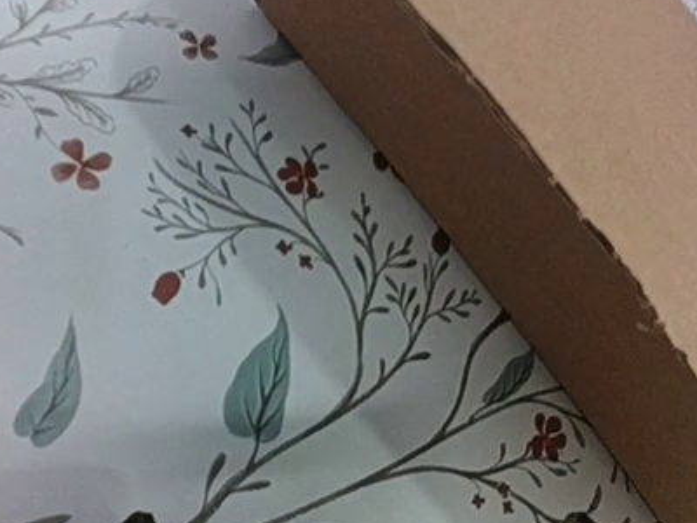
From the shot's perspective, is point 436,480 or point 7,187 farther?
point 436,480

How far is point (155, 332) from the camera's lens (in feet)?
0.402

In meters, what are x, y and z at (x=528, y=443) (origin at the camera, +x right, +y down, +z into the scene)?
(0.051, 0.052, 0.159)

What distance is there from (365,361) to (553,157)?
0.077 metres

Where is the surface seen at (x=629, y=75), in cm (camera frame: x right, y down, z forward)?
(6.8, -4.5, 12.8)

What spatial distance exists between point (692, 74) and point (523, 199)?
0.094m

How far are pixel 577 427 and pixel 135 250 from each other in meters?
0.138

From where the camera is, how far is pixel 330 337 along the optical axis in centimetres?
14.3

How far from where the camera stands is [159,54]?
15.3cm

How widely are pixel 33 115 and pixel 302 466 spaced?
103 mm

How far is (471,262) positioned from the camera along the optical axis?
0.172 meters

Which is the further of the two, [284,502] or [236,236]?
[236,236]

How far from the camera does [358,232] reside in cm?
16.1

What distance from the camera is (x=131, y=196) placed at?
132 mm

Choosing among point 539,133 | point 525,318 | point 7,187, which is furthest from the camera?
point 525,318

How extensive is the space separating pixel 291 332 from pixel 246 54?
85 millimetres

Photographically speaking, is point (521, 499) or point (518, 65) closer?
point (518, 65)

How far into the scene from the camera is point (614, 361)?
0.150m

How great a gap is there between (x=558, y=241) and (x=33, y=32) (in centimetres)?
14.8

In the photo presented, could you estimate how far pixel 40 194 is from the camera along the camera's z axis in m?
0.121

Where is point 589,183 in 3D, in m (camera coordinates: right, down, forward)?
(0.038, -0.012, 0.088)

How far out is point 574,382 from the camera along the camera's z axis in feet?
0.547

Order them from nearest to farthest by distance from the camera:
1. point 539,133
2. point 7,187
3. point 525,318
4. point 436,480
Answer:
point 539,133
point 7,187
point 436,480
point 525,318
